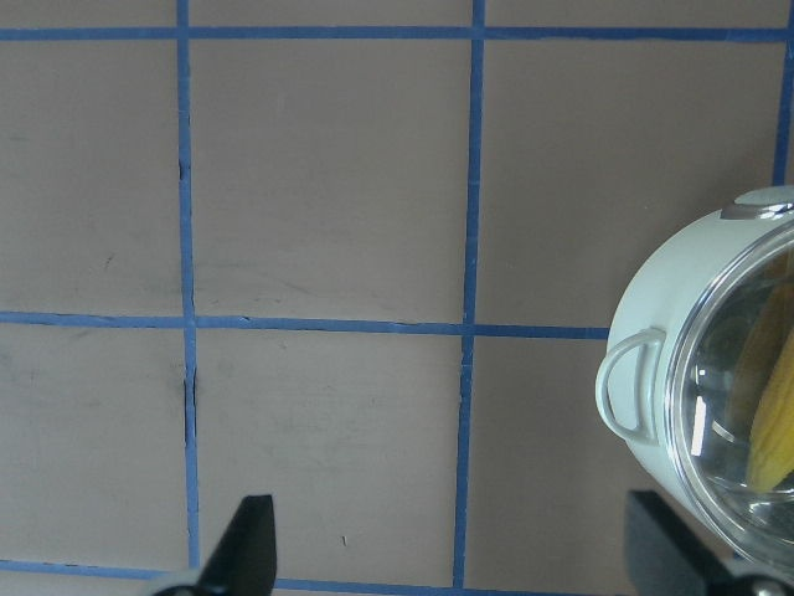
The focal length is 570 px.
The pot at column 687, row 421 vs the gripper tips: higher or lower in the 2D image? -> Higher.
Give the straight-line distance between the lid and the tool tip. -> About 362 mm.
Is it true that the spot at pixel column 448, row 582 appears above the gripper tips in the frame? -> No.
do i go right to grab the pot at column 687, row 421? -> Yes.
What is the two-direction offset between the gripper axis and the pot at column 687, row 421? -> Right by 160 mm and down by 35 mm.
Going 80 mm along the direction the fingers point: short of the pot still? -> Yes.
